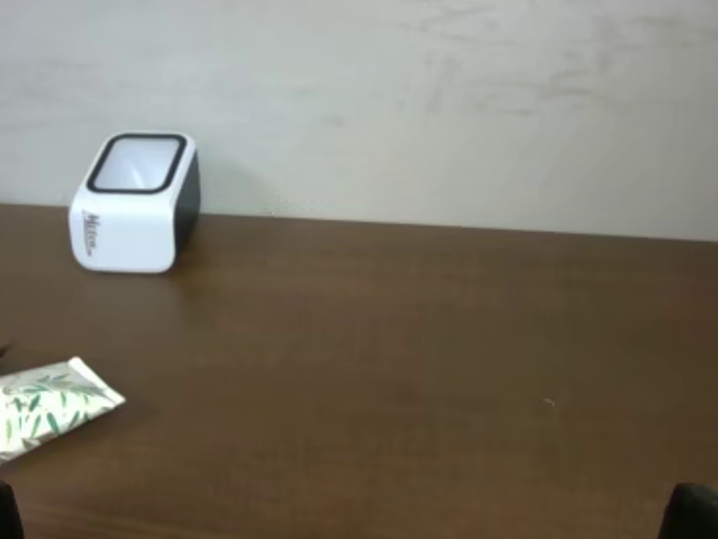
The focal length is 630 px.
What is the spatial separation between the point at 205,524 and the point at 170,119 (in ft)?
1.386

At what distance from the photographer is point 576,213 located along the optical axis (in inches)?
23.97

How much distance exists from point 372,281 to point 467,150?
16.4 centimetres

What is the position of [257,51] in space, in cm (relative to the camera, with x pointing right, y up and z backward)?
(-9.2, 19.6, -57.0)

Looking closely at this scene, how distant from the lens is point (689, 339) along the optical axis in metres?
0.459

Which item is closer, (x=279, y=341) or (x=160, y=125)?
(x=279, y=341)

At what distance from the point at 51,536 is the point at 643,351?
1.249 feet

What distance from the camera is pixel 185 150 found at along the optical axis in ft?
1.824

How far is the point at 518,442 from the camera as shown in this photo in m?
0.357

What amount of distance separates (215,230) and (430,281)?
0.220m

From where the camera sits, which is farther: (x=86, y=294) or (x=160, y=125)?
(x=160, y=125)

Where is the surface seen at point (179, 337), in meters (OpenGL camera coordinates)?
(-0.128, -0.049, -0.444)

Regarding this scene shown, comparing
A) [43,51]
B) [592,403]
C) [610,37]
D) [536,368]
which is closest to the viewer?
[592,403]

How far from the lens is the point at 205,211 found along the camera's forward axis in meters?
0.646

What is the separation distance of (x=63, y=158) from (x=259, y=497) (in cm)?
46.9

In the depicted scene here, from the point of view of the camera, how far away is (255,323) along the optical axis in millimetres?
462

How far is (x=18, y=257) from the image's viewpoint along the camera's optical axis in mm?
548

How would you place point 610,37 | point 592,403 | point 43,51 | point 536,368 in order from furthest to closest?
1. point 43,51
2. point 610,37
3. point 536,368
4. point 592,403

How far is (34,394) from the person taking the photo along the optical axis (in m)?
0.331

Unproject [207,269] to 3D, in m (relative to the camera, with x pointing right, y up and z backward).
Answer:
(-0.130, 0.000, -0.537)

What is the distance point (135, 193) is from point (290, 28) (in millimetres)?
199

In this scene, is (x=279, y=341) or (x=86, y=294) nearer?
(x=279, y=341)

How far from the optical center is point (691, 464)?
13.63 inches
